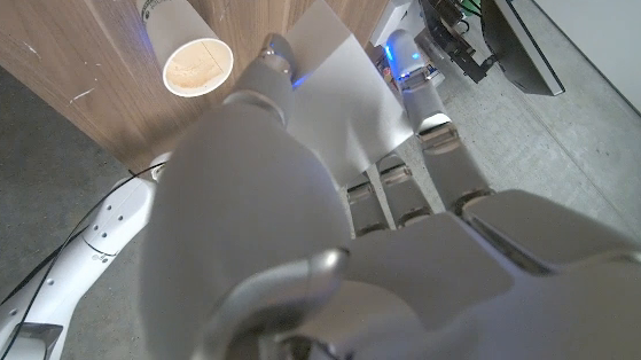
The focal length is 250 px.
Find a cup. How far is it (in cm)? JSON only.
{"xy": [194, 56], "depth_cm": 35.0}
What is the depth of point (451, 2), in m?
0.635
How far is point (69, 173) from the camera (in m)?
0.804
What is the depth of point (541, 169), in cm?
126.6
